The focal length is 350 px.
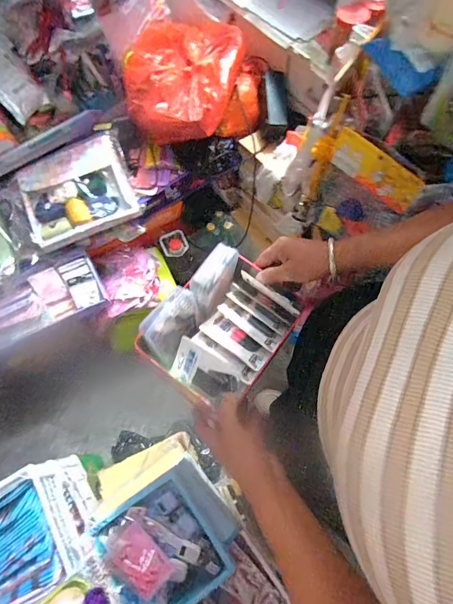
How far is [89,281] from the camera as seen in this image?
1.01m

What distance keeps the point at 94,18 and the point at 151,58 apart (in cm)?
16.6

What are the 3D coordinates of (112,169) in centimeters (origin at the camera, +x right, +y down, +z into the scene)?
(-32.8, -38.1, 100.1)

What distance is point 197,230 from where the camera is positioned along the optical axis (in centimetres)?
123.2

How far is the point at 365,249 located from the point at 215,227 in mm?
853

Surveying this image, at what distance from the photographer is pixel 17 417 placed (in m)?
1.14

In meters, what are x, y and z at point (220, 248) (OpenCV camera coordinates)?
(-0.009, -0.074, 0.482)

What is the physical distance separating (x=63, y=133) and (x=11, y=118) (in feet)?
0.43

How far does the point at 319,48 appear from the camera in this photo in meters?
0.85

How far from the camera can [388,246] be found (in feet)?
1.37

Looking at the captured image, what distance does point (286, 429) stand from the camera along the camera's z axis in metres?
0.42

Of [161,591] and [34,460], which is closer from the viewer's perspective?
[161,591]

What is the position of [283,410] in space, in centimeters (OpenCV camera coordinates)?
(7.0, 13.4, 43.0)

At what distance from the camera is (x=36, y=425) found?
1.16m

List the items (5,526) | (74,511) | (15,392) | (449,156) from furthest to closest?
(15,392) → (74,511) → (5,526) → (449,156)

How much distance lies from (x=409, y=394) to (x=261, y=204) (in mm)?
971

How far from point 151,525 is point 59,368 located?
71.2cm

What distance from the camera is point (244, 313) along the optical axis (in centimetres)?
49.4

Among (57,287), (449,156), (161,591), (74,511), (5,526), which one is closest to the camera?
(449,156)

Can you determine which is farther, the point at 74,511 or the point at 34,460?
the point at 34,460

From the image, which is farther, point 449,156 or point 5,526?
point 5,526

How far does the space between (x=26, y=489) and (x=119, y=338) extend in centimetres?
48.4

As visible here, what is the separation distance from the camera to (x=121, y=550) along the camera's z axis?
59.0 cm
